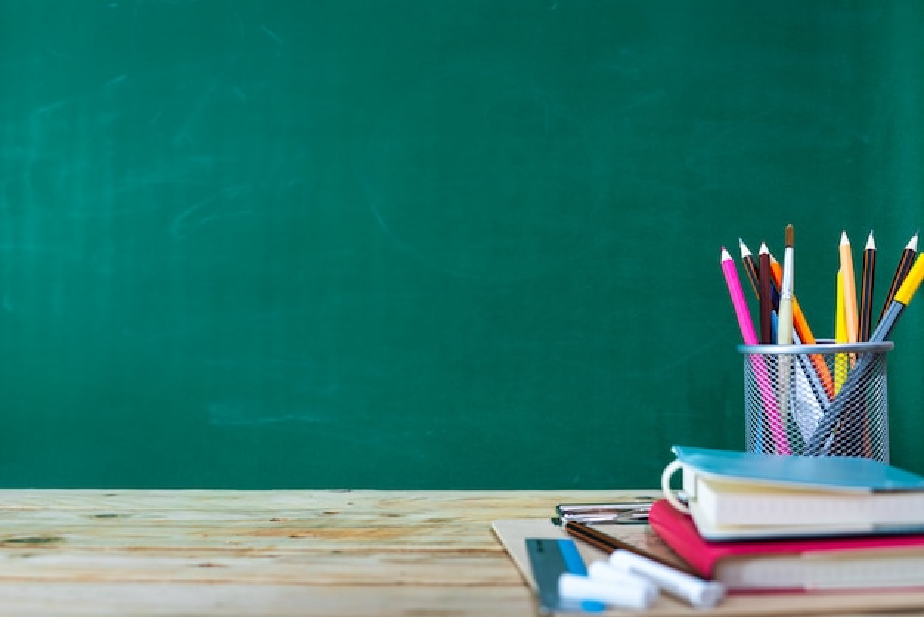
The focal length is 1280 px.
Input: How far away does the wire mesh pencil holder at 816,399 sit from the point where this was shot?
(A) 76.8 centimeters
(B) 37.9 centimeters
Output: (A) 76.8 centimeters
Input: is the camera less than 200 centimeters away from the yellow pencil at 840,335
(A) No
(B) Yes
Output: (B) Yes
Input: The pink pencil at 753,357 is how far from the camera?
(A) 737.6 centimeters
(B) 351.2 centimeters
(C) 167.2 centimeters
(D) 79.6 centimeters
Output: (D) 79.6 centimeters
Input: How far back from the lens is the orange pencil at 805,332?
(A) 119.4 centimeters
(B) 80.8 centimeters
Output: (B) 80.8 centimeters
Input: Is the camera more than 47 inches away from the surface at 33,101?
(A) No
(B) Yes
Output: (A) No
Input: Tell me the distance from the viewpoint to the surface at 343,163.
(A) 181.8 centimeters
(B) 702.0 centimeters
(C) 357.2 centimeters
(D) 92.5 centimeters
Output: (D) 92.5 centimeters
